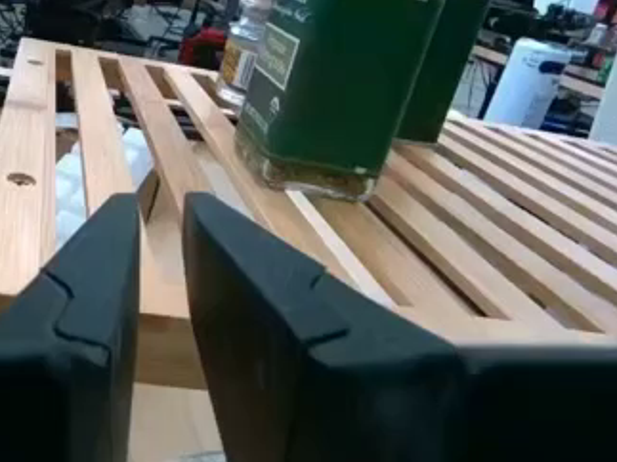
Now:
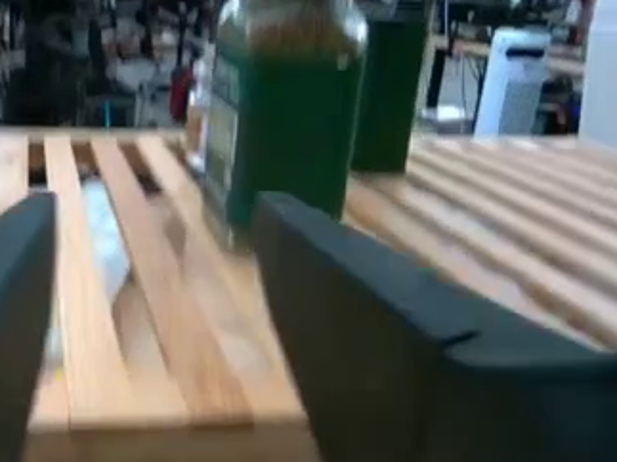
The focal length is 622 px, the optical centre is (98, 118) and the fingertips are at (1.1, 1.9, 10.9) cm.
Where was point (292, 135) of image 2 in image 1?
[354, 69]
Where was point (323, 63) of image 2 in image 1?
out of view
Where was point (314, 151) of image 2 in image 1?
[373, 91]
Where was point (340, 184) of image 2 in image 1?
[388, 134]
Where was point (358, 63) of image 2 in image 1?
[436, 2]
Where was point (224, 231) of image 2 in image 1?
[258, 161]
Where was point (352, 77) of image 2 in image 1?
[428, 17]
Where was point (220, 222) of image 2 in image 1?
[254, 152]
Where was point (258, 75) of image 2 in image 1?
out of view
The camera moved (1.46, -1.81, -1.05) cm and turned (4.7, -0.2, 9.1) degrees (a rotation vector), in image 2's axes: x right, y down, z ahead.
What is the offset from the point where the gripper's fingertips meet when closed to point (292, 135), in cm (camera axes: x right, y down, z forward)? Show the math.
In image 1: (354, 69)
Lens distortion: small
Corrected for the turn = (354, 69) rotated by (-4.7, 0.2, -9.1) degrees = (348, 80)
Shift in x = 348 - 292 = 56 px
Pixels from centre = 348 - 98 = 250 px
Depth = (focal length * move right - pixels from centre * move ahead) / shift = (622 * 1.46 - 250 * (-1.05)) / 56 = (908.12 - (-262.5)) / 56 = 1170.62 / 56 = 20.9 cm
Right of the camera = (x - centre x) * depth / focal length = (292 - 98) * 20.9 / 622 = 6.5 cm
Down from the camera = (y - centre y) * depth / focal length = (135 - 118) * 20.9 / 622 = 0.6 cm
Offset = (right, down, depth) - fingertips = (6.5, 0.6, 20.9) - (1.1, 1.9, 10.9) = (5.4, -1.3, 10.0) cm
If I closed now, would that point be between the fingertips? no
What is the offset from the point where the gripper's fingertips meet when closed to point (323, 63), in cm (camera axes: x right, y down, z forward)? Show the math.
In image 1: out of view, so can't triangulate
Estimated depth: about 20.5 cm
Right of the camera = (x - centre x) * depth / focal length = (323 - 98) * 20.5 / 622 = 7.4 cm
Down from the camera = (y - centre y) * depth / focal length = (63 - 118) * 20.5 / 622 = -1.8 cm
Offset = (right, down, depth) - fingertips = (7.4, -1.8, 20.5) - (1.1, 1.9, 10.9) = (6.3, -3.7, 9.6) cm
If I closed now, would that point be between the fingertips? no
